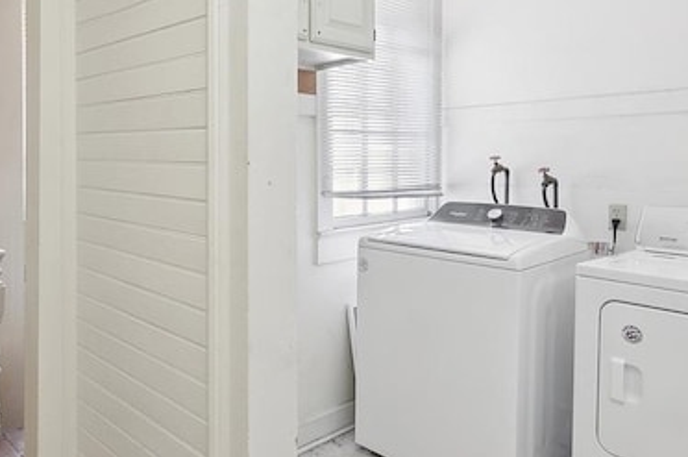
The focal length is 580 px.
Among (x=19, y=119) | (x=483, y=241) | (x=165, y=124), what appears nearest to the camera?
(x=165, y=124)

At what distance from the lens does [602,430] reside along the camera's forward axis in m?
2.24

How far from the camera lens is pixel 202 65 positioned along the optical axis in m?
1.27

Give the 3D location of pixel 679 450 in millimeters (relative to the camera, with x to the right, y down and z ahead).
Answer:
(1020, 676, 2093)

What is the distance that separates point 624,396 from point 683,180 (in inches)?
43.5

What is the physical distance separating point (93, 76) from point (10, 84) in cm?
326

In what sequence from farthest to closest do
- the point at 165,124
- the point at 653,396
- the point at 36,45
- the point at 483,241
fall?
1. the point at 483,241
2. the point at 653,396
3. the point at 36,45
4. the point at 165,124

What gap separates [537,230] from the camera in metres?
2.68

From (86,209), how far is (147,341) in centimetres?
49

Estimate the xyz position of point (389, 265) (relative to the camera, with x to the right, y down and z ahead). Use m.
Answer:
(0.18, 0.15, 2.60)

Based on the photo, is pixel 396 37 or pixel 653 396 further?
pixel 396 37

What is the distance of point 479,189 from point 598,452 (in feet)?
4.93

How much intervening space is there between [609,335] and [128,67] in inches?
71.3

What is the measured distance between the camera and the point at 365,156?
3.08 meters

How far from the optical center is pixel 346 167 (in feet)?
9.82

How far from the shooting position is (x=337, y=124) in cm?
292

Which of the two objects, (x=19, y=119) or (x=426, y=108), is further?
(x=19, y=119)

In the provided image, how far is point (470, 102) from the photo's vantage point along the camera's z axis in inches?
134

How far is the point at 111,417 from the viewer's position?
1637mm

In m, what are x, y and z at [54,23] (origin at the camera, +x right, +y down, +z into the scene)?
(-0.90, -0.64, 1.65)

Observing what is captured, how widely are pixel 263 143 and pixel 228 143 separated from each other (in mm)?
79

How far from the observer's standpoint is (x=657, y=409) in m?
2.12

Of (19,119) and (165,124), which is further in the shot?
(19,119)
